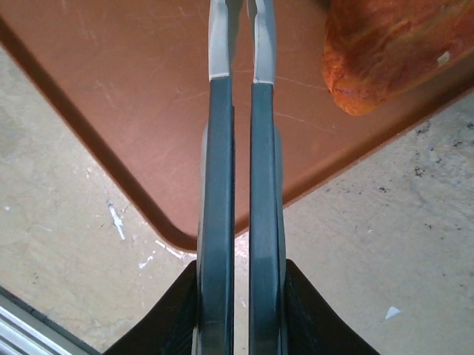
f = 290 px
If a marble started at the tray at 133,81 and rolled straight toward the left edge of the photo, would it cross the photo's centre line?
no
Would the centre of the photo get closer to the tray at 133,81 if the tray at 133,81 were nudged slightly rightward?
yes
